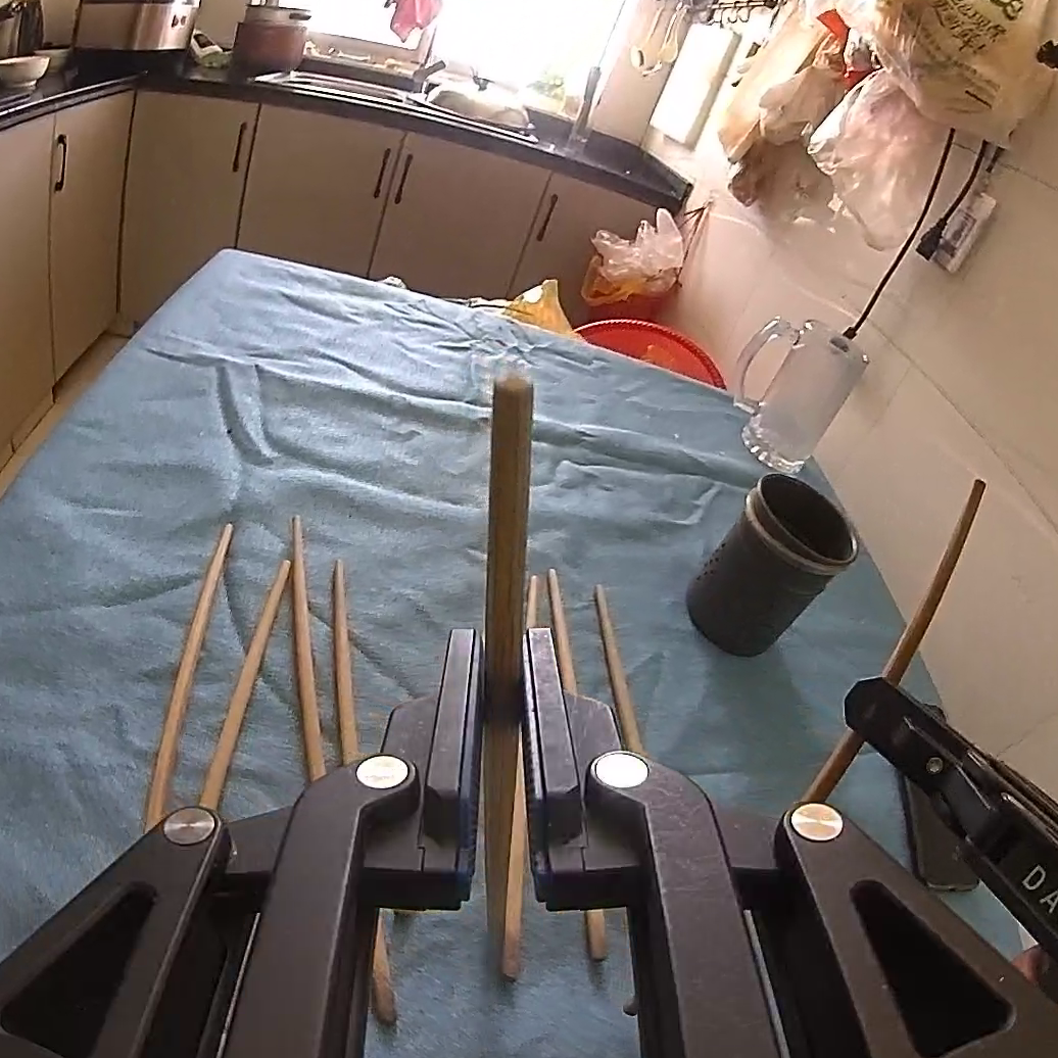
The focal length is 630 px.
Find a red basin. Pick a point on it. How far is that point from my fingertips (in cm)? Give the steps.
Where the fingertips would meet: at (499, 648), depth ≈ 13.1 cm
Red basin: at (645, 341), depth ≈ 109.1 cm
Forward = object depth - fingertip depth = 109.1 - 13.1 = 96.0 cm
Right of the fingertips ≈ 26.1 cm
Down from the fingertips ≈ -29.2 cm
Straight-line distance = √(forward² + right² + down²) = √(96.0² + 26.1² + (-29.2)²) = 103.7 cm
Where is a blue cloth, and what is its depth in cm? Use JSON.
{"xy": [99, 600], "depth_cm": 26.5}
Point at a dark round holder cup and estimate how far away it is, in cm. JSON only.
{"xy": [772, 566], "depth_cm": 35.0}
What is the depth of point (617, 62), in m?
1.611
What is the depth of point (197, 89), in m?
1.185
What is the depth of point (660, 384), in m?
0.679
